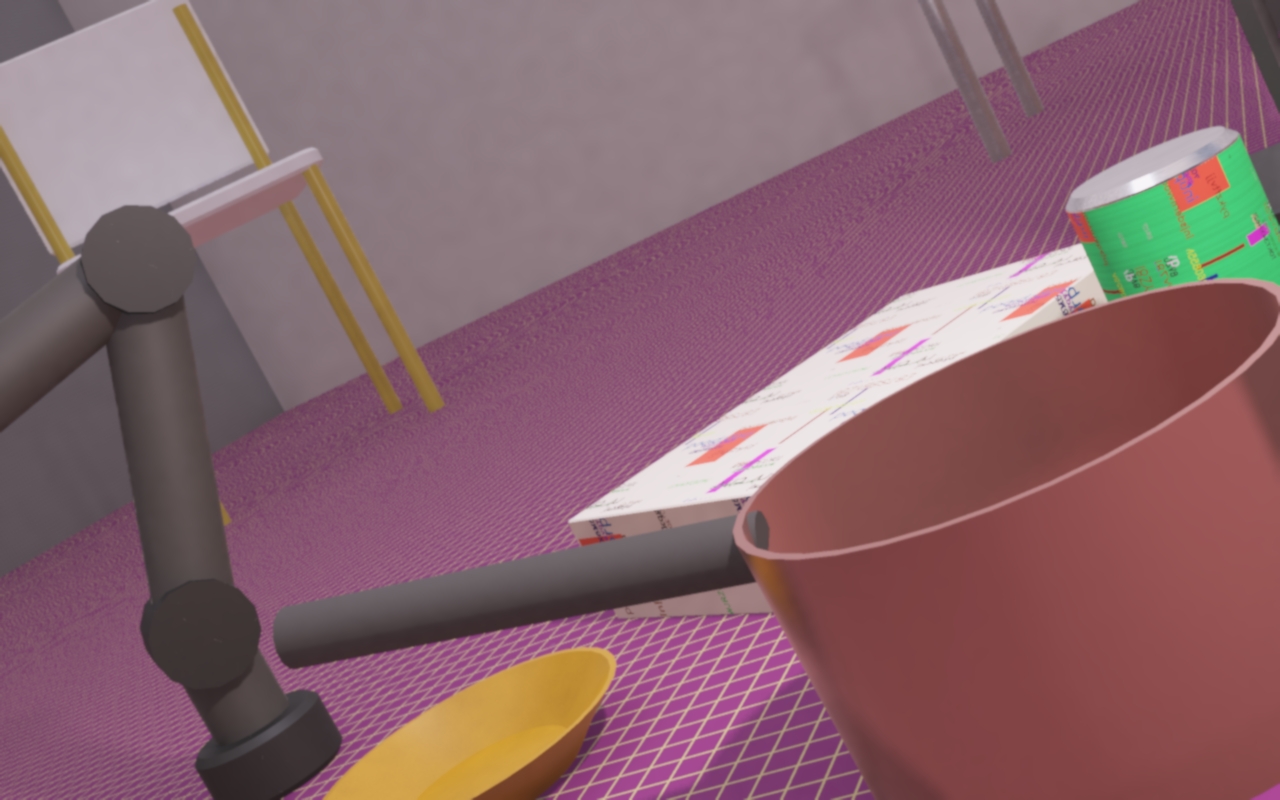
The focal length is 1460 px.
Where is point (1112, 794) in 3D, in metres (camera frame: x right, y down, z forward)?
(0.117, 0.098, 0.364)

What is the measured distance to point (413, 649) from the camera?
919mm

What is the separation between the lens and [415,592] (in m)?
0.483

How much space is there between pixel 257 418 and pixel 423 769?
171.34 inches

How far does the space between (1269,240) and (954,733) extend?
1.028 ft

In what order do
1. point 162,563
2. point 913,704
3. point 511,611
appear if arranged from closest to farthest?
point 913,704
point 511,611
point 162,563

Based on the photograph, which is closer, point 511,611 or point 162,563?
point 511,611

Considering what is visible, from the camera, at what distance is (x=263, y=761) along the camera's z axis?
74.6 cm

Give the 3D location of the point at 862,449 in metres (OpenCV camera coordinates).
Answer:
(0.077, 0.017, 0.504)

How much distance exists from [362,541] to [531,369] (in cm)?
83.4

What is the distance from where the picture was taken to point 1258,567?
35.5 centimetres

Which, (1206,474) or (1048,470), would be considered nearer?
(1206,474)

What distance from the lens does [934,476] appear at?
1.679ft

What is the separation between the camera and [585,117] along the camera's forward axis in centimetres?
423.8

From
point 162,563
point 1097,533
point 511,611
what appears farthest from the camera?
point 162,563

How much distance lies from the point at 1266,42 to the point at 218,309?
14.837 ft

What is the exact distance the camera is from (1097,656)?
1.162 feet

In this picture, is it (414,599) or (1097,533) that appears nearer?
(1097,533)

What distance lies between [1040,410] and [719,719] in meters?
0.175

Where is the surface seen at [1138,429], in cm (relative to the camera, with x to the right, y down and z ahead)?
(16.8, 1.0, 49.3)

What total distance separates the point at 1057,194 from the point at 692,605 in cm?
83.2

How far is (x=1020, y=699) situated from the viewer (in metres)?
0.362

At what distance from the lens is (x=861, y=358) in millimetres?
787
